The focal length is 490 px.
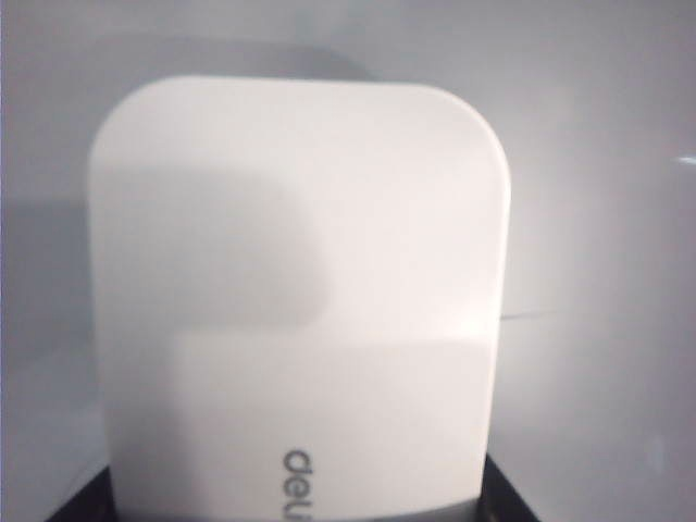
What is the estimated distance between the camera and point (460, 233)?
2.84 inches

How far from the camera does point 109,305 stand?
0.070 meters

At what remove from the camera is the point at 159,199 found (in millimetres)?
68

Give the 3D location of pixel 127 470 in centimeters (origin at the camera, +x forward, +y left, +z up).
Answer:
(7.5, 3.4, -3.2)

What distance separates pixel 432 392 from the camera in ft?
0.251

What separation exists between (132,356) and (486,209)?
0.056 meters

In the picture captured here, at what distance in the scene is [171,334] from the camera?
72 mm

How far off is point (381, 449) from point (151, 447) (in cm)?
3.5

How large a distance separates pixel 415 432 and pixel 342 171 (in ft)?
0.138

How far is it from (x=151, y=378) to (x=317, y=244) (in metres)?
0.031

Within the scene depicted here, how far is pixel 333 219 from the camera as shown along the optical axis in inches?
2.76

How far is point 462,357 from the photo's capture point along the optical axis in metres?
0.076

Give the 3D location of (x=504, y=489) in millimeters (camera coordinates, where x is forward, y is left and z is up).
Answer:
(81, -24, -38)

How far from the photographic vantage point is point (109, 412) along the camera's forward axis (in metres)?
0.073

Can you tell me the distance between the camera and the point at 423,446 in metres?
0.078

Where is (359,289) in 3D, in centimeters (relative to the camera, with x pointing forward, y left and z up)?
(7.2, -0.1, -0.4)
